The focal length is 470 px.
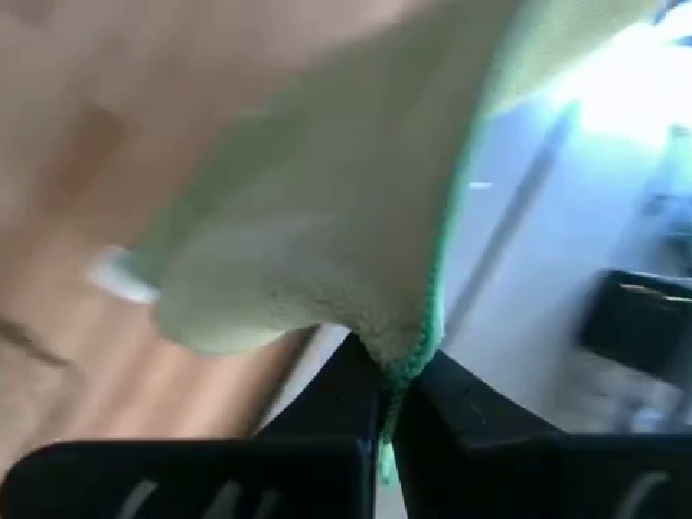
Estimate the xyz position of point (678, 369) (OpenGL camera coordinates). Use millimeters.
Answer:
(1681, -559, -2380)

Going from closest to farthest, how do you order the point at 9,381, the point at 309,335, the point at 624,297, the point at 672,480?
the point at 672,480 < the point at 9,381 < the point at 309,335 < the point at 624,297

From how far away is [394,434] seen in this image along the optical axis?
0.089m

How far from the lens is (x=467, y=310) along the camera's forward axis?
213.5 centimetres

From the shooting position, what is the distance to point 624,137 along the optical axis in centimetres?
253.6

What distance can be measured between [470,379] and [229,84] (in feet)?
1.277

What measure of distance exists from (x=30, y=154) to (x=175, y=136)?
4.16 inches

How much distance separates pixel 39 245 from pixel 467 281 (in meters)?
1.903

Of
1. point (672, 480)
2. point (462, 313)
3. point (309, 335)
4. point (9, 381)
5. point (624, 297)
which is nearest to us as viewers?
point (672, 480)

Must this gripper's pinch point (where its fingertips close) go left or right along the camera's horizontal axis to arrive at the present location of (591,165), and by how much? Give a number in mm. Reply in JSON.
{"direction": "right", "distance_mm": 1252}

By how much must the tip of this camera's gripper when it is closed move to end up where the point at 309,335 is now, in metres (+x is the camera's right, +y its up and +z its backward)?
(-0.049, -0.066, -0.413)

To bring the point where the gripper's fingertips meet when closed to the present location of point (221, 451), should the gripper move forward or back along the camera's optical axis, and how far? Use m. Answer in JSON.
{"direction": "back", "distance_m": 0.075}

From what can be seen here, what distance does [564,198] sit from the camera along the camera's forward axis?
7.728 feet

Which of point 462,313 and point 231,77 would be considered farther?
point 462,313

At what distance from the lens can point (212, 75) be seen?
39.2cm

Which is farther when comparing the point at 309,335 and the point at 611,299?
the point at 611,299

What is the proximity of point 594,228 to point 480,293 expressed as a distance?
924 millimetres

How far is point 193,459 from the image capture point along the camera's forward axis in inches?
1.37

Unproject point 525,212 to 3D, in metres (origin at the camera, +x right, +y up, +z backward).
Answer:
(0.836, 0.218, -2.199)

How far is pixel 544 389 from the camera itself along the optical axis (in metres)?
2.716

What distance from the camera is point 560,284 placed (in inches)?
99.60

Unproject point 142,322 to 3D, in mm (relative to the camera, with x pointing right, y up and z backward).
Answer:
(-181, -56, -409)

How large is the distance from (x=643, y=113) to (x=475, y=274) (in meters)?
1.448

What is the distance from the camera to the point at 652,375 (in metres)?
2.432

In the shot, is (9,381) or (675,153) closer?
(9,381)

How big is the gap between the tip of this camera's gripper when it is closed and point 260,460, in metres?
0.076

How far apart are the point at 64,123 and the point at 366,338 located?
346 millimetres
